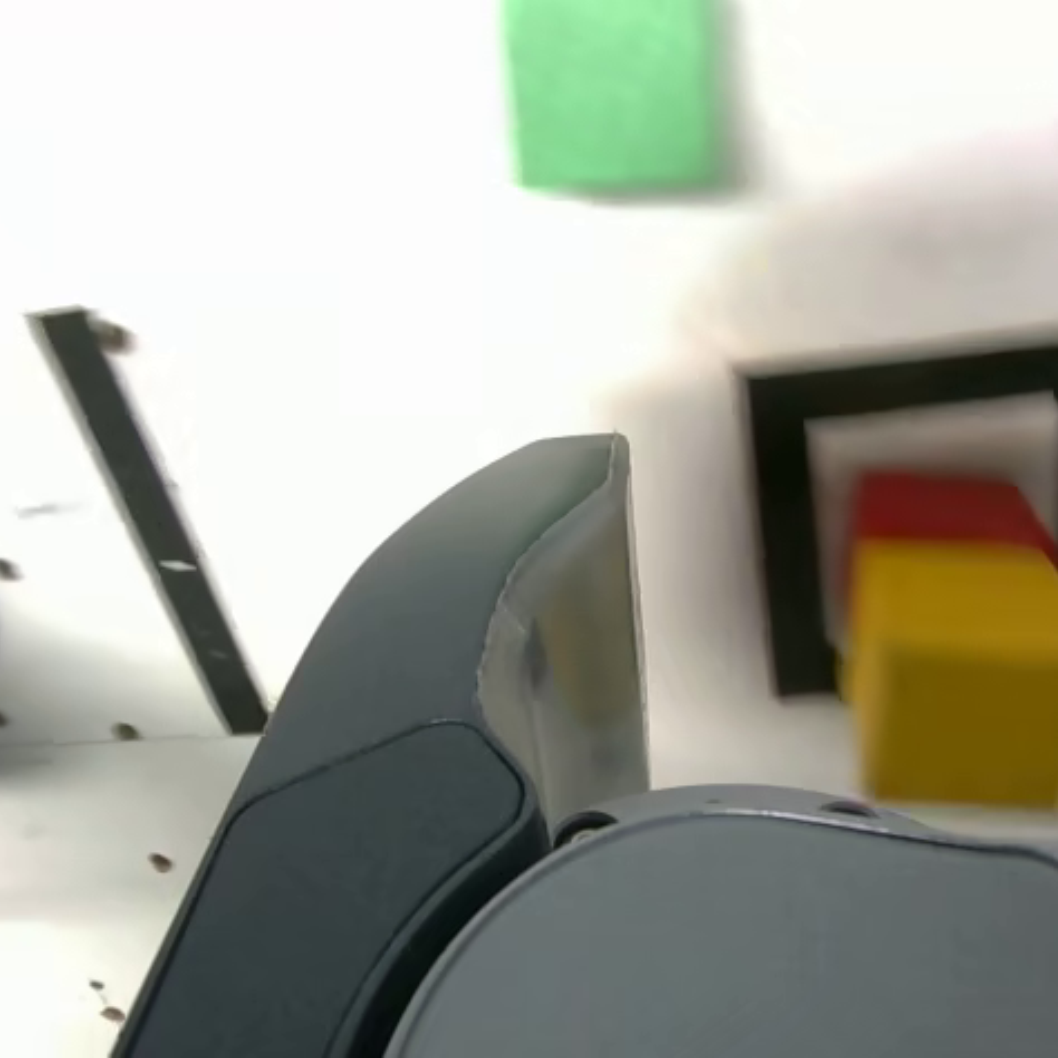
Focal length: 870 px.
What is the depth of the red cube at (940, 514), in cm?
19.9
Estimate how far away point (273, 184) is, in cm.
21.5
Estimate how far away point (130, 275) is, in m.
0.231
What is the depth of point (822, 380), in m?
0.221
